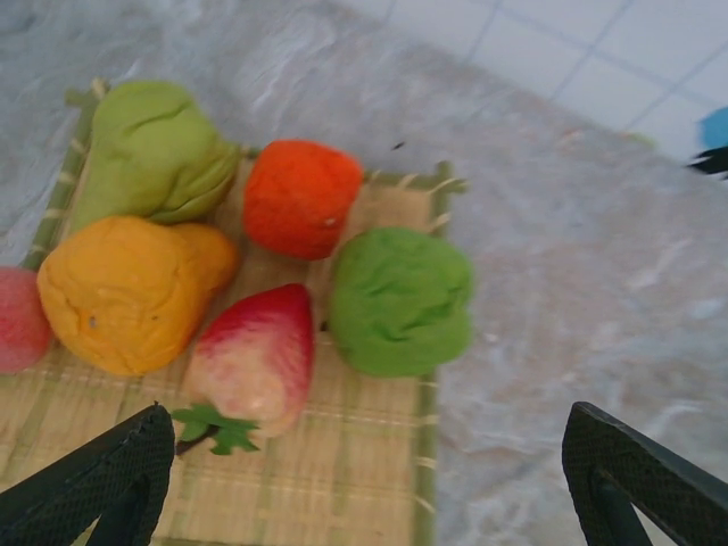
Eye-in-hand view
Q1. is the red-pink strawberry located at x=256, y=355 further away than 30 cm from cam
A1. No

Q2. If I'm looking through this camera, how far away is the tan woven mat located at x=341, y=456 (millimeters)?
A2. Roughly 214 mm from the viewpoint.

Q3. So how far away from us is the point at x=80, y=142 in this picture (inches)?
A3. 9.0 in, roughly.

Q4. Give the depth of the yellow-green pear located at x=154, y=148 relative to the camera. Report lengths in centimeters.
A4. Around 18.8 cm.

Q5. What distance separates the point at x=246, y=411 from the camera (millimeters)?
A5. Estimated at 165 mm.

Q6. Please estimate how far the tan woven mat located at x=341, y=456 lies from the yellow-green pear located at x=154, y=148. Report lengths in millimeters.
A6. Estimated: 164 mm.

